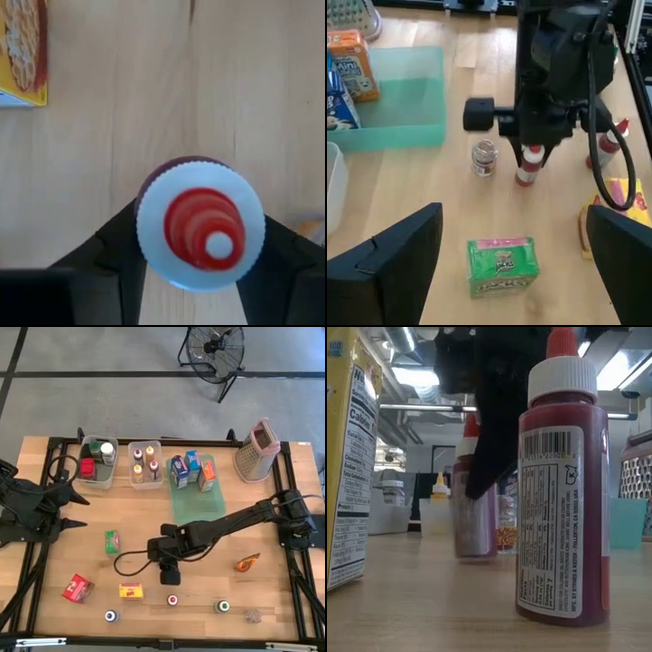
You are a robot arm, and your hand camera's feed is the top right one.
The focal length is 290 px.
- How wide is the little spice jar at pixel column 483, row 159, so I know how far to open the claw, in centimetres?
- 3.9cm
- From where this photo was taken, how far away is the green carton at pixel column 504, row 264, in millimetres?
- It's 295mm away.
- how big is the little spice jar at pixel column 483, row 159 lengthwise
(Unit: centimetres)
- Looks like 6.1cm.
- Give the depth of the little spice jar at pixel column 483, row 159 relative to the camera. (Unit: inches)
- About 17.5in from the camera.
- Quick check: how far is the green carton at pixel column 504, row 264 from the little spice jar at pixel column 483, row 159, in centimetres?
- Approximately 18.7cm.
